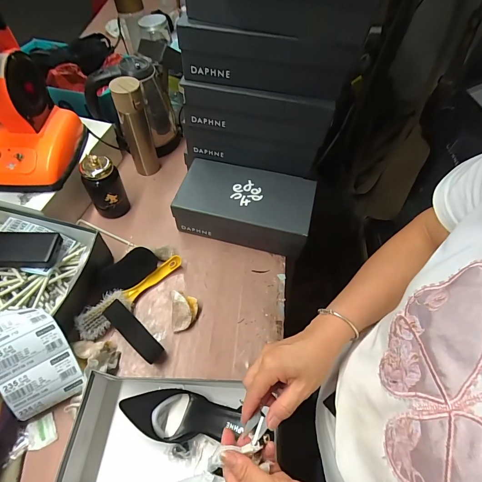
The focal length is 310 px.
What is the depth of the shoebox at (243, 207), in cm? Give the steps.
Edges: (178, 190), (310, 221)
Real span parallel to the image plane ≈ 31.9 cm
Span in pixels = √((310 − 178)² + (221 − 190)²) = 136 px
Distance = focal length × real span ÷ span in pixels = 310 × 31.9 ÷ 136 = 72.7 cm
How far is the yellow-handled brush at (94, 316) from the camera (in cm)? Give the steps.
Edges: (80, 337), (176, 254)
Real span parallel to the image plane ≈ 26.0 cm
Span in pixels = √((176 − 80)² + (337 − 254)²) = 127 px
Distance = focal length × real span ÷ span in pixels = 310 × 26.0 ÷ 127 = 63.5 cm
